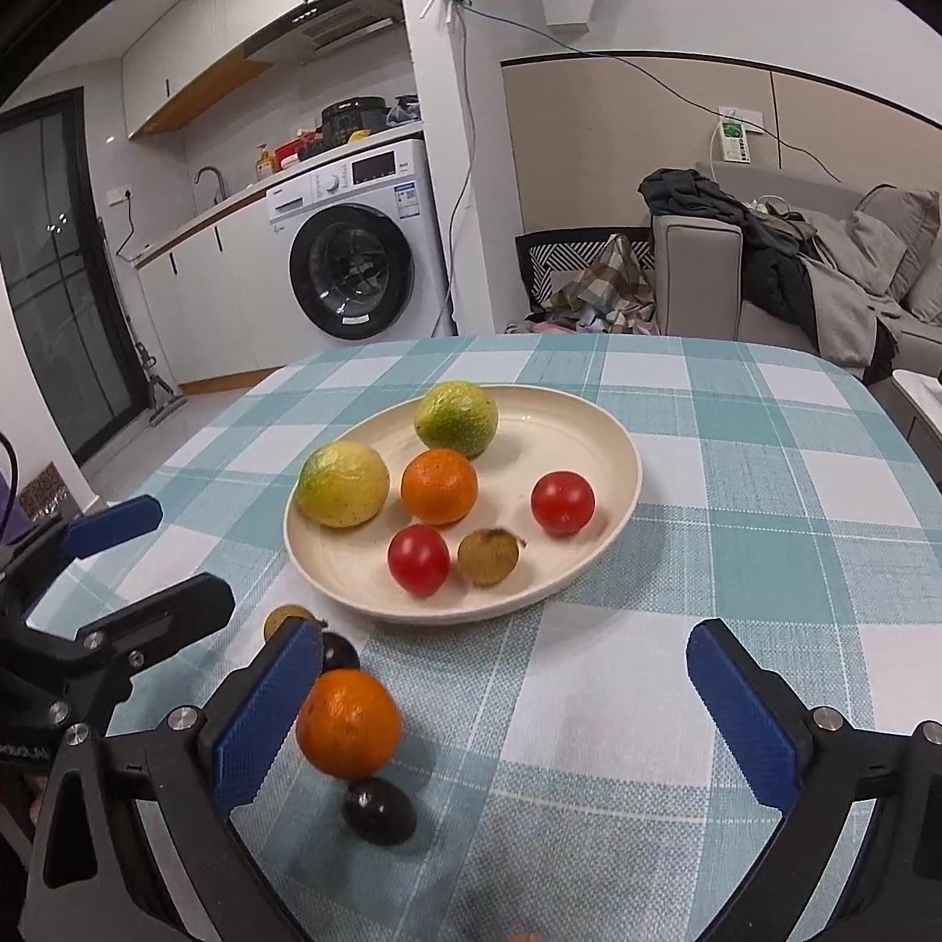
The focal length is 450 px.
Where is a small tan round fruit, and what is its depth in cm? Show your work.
Location: (490, 554)
Endpoints: (457, 557), (518, 557)
Size in pixels = 518 - 457 = 61 px
Real size ≈ 2.6 cm
Depth = focal length * real size / size in pixels = 450 * 2.6 / 61 = 19.2 cm
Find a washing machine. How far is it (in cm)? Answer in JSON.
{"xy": [353, 224], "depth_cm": 109.6}
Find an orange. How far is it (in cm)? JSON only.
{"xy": [348, 724], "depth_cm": 12.3}
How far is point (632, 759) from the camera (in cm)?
13.4
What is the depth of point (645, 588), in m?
0.192
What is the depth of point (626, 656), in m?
0.168
